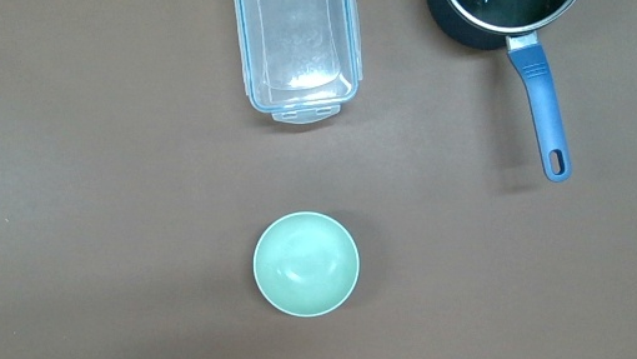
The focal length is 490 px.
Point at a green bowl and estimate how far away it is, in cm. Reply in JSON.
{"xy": [306, 264], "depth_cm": 65.6}
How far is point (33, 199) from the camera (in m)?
0.661
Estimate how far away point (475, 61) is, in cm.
62.3
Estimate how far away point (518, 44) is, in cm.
54.5
